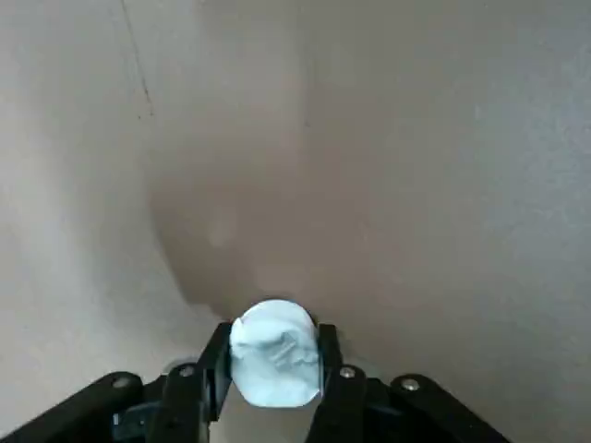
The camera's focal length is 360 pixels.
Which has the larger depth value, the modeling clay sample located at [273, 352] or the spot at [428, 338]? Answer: That would be the spot at [428, 338].
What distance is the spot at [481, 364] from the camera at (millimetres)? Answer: Maybe 165 mm.
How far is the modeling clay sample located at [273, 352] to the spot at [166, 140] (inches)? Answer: About 3.5 in, straight-line.
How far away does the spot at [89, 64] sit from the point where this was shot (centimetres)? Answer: Its depth is about 12.5 cm.
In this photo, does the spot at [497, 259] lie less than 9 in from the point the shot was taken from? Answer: Yes.
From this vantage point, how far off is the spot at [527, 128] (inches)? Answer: Roughly 5.2 in from the viewpoint.
